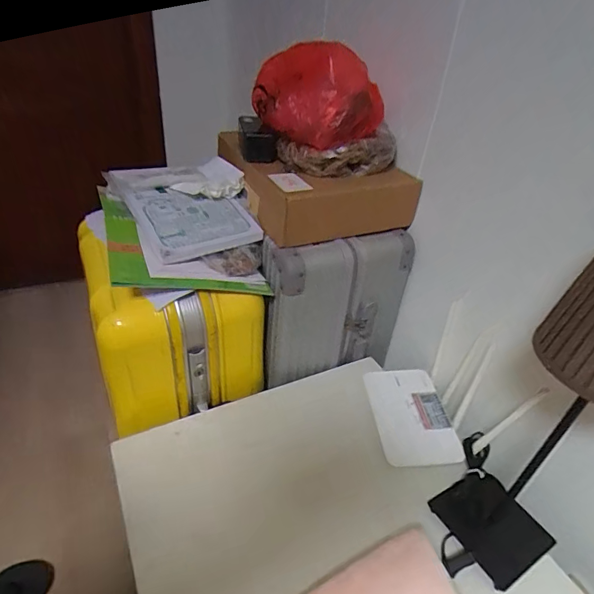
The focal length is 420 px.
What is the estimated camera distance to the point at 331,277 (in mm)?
682

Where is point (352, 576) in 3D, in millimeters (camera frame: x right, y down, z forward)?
(64, 322, 484)

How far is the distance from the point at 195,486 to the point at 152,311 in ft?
0.836

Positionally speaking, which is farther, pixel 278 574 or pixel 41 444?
pixel 41 444

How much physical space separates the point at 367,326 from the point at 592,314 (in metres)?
0.432

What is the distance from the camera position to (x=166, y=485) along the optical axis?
0.584 meters

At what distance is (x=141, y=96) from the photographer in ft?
1.687

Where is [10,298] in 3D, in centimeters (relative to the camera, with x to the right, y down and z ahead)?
(-106.8, 0.7, 156.7)

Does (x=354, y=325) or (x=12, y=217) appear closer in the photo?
(x=354, y=325)

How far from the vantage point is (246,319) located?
0.675m

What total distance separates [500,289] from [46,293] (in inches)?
58.43

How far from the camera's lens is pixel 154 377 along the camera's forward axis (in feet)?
2.129

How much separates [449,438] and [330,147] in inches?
19.73

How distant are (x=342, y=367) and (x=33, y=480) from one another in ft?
3.763

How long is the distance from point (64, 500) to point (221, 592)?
3.570ft

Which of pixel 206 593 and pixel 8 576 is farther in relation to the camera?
pixel 8 576

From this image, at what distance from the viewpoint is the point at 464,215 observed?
72.7cm

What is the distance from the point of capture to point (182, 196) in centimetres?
70.5

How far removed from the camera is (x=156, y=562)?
19.80 inches

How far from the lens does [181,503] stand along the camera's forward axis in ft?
1.870

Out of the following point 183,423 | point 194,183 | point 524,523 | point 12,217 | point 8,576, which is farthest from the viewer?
point 12,217

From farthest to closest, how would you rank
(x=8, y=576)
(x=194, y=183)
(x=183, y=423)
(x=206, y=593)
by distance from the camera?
1. (x=8, y=576)
2. (x=194, y=183)
3. (x=183, y=423)
4. (x=206, y=593)

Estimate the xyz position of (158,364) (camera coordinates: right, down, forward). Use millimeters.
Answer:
(-209, 102, 636)
